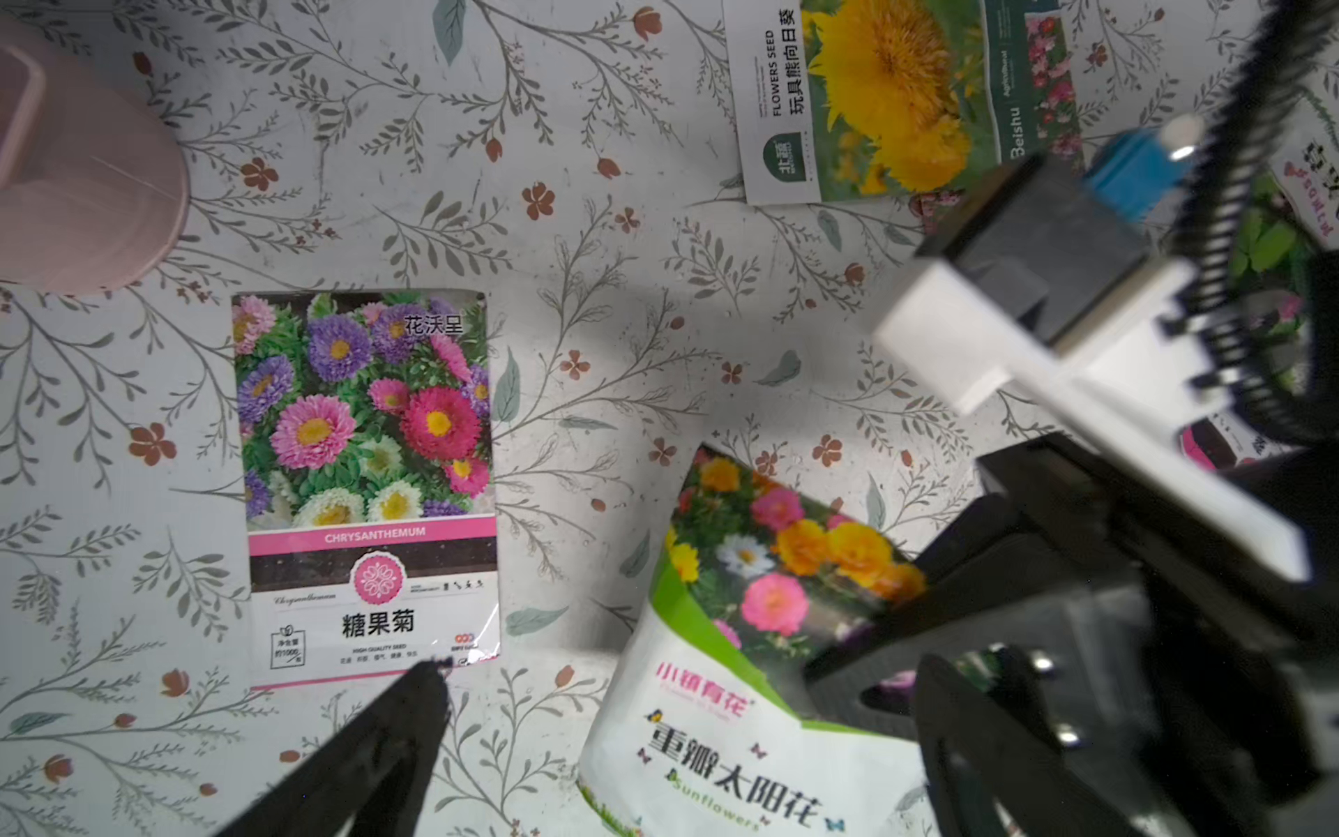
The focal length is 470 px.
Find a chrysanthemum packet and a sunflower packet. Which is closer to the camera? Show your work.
Chrysanthemum packet: at (360, 370), depth: about 22.8 cm
Sunflower packet: at (890, 97), depth: about 26.5 cm
Compare the depths: 22.8 < 26.5
Answer: chrysanthemum packet
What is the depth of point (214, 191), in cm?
21.9
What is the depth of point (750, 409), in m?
0.255
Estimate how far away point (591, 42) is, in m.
0.242
